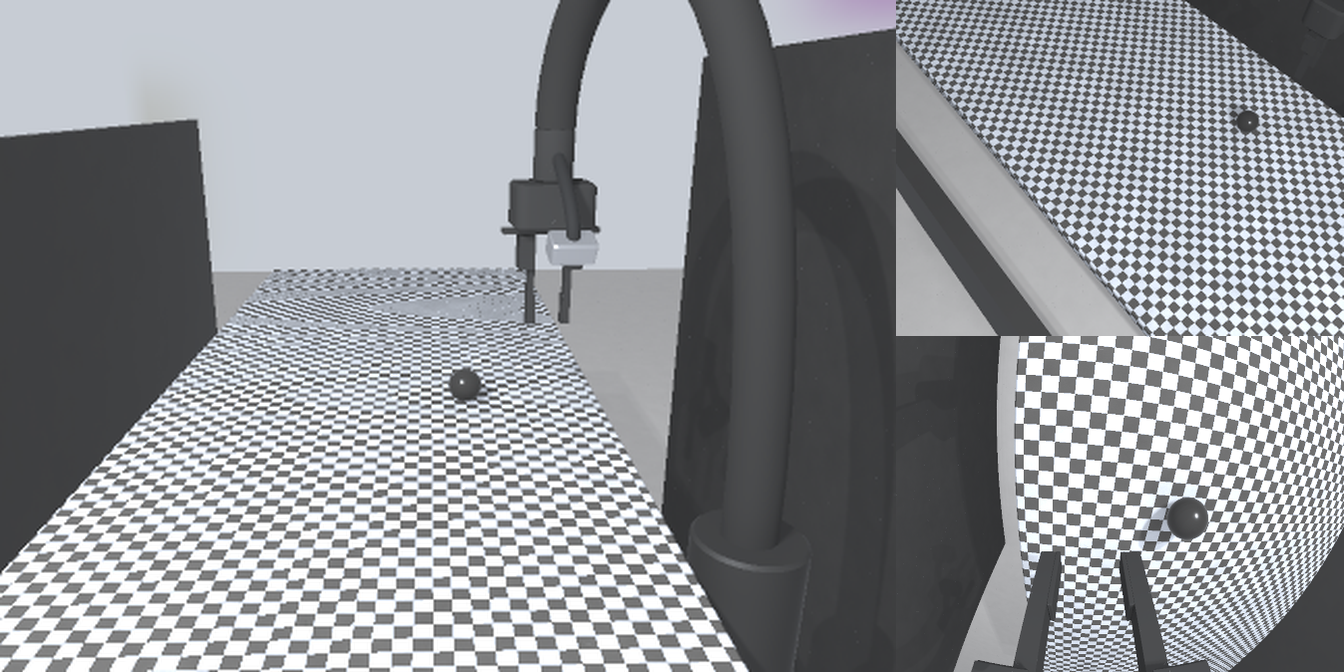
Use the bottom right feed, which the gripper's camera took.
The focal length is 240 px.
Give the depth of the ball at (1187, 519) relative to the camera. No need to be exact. Close to 20 cm.
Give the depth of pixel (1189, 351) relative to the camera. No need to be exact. Close to 16 cm.
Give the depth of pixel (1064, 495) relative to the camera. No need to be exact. Close to 21 cm.
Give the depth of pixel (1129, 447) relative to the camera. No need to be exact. Close to 20 cm.
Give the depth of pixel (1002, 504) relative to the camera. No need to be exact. Close to 110 cm.
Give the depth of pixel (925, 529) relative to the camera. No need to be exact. Close to 47 cm.
